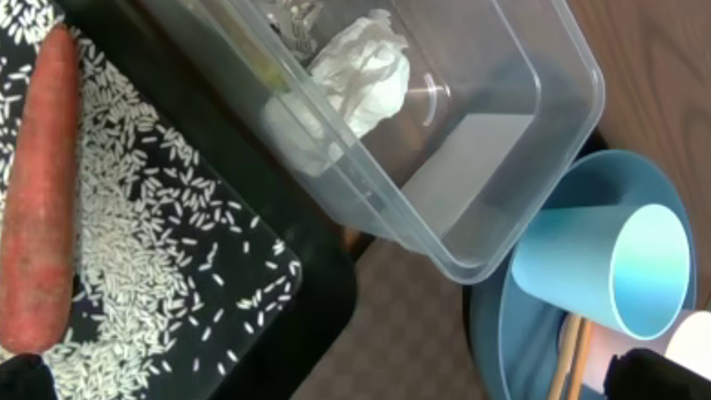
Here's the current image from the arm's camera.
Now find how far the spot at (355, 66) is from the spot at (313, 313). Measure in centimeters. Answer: 12.6 centimeters
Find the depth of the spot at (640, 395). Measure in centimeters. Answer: It's 8.7 centimeters away.
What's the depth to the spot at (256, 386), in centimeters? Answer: 29.2 centimeters or so.
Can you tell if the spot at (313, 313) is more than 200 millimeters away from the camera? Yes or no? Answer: yes
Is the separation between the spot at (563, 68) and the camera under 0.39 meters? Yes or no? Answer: yes
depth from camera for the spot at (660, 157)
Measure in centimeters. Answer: About 50.0 centimeters.
